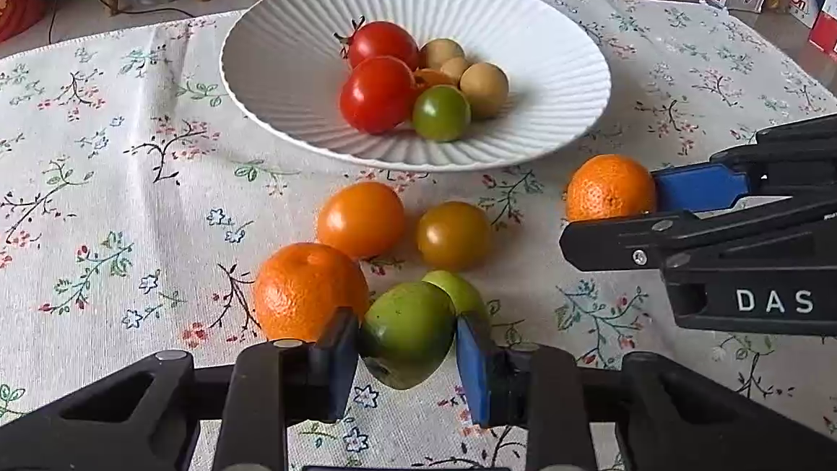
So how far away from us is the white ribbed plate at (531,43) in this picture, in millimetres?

Approximately 321 mm.

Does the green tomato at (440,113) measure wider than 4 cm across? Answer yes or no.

no

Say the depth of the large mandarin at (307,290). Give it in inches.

Depth: 6.9 in.

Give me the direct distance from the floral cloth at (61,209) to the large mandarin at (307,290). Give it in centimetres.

roughly 15.5 cm

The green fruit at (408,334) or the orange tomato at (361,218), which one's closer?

The green fruit is nearer.

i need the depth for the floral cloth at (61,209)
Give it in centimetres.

Its depth is about 23.3 cm.

